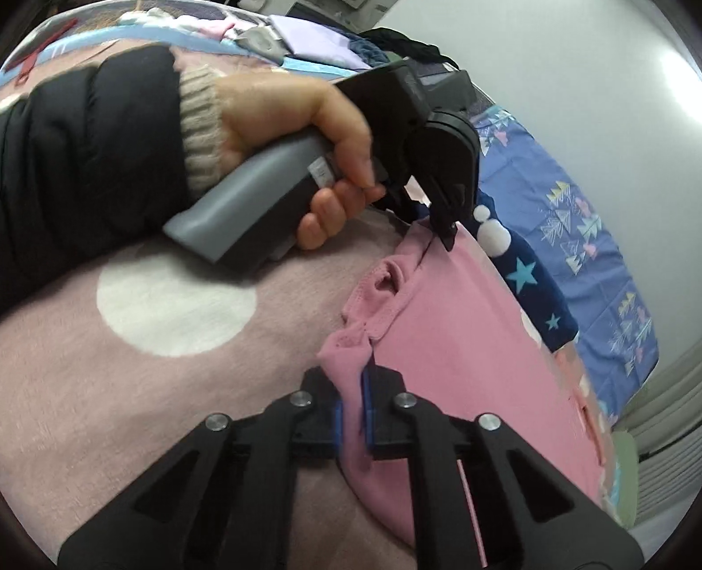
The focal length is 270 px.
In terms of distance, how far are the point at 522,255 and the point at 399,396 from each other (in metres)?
0.404

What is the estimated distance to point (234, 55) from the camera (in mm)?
283

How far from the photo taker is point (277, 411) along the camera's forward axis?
73 mm

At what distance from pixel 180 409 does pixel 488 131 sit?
1215 millimetres

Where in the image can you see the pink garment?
(461, 332)

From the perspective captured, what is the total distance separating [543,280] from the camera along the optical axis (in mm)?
360

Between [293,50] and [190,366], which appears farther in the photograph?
[293,50]

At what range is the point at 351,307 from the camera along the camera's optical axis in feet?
0.432

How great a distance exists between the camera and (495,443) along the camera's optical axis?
5.8 centimetres

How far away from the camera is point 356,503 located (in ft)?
0.267

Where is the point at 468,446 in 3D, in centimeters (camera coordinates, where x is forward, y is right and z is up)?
(6.5, 3.5, -4.9)

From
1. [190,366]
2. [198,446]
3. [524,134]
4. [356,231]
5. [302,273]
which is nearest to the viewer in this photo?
[198,446]

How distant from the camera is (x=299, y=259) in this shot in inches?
5.33

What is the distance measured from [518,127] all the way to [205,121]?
48.83 inches

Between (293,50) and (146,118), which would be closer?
(146,118)

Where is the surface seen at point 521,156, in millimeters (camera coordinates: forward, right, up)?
(854, 694, 514)

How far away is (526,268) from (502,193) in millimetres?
670

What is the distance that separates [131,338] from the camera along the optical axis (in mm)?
69
